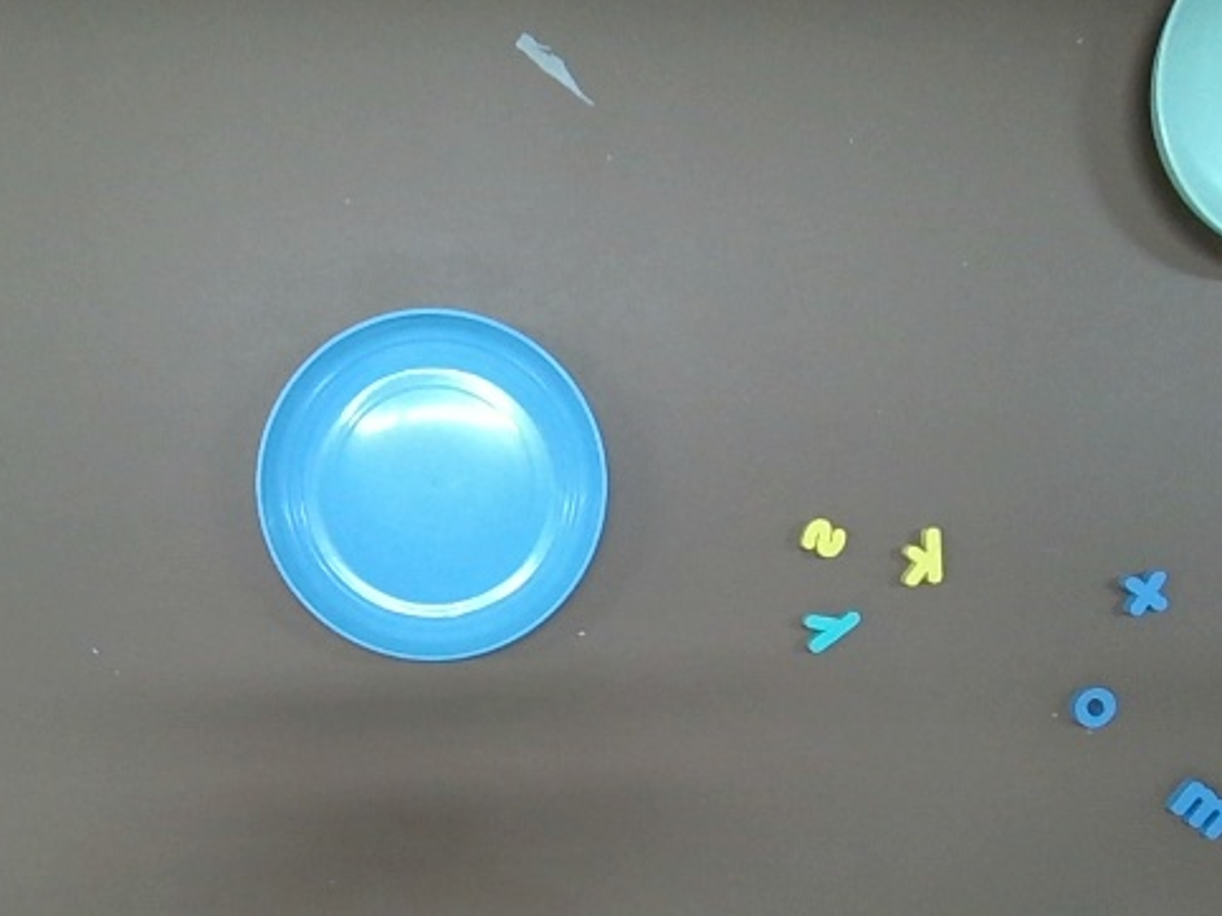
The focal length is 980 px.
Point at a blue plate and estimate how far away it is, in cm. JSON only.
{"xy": [431, 479], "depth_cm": 56.5}
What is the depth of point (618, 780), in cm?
60.0
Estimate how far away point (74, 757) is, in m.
0.597
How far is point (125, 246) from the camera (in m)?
0.557
